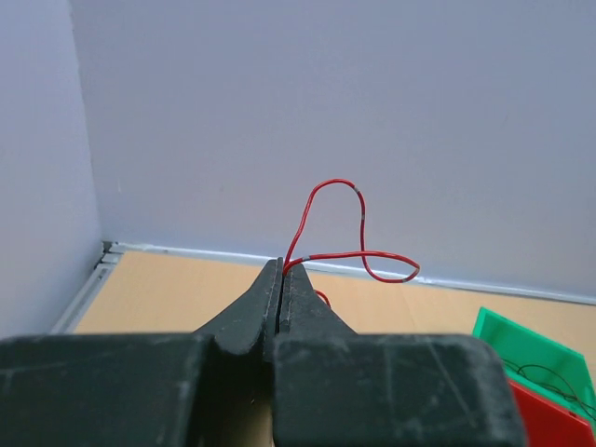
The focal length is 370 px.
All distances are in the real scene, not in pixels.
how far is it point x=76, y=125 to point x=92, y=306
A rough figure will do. approx 27 centimeters
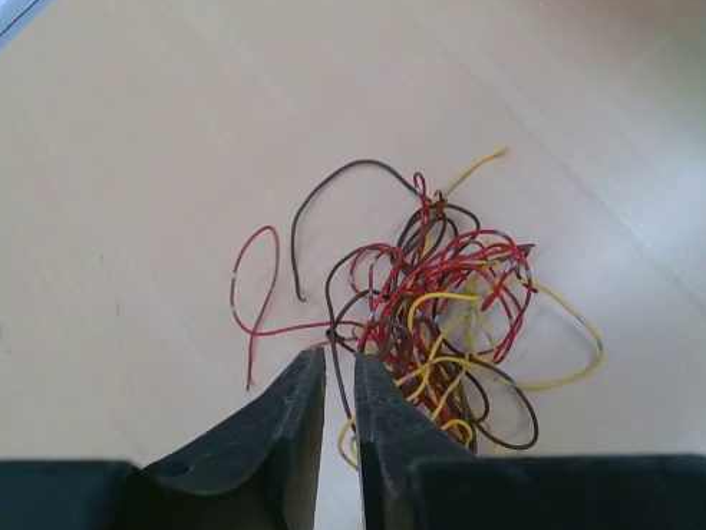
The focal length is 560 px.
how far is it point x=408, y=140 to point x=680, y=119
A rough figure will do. approx 12 centimeters
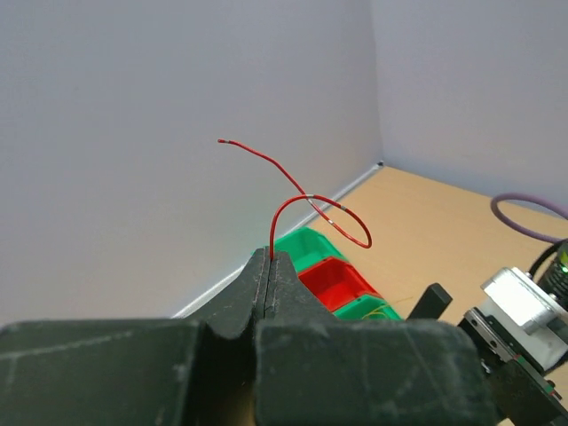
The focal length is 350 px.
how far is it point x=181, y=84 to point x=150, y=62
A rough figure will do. approx 6 centimeters
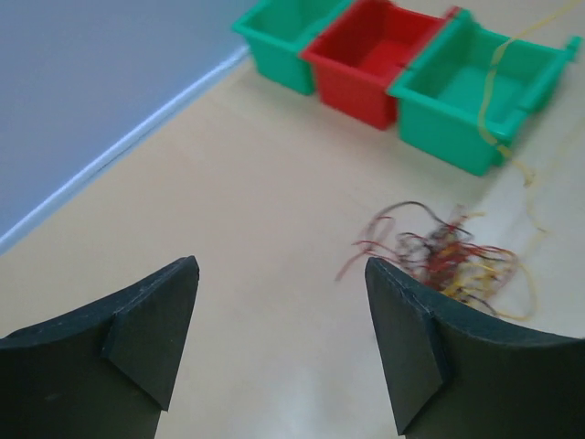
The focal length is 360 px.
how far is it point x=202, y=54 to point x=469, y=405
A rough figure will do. approx 58 centimeters
